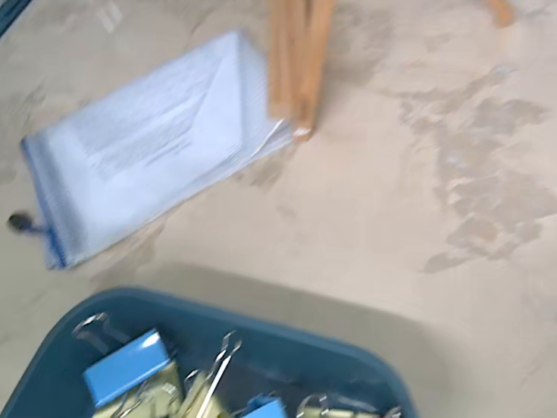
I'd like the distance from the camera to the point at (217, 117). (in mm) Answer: 504 millimetres
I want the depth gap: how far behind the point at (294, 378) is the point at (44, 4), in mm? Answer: 354 millimetres
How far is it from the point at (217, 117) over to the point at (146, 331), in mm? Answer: 203 millimetres
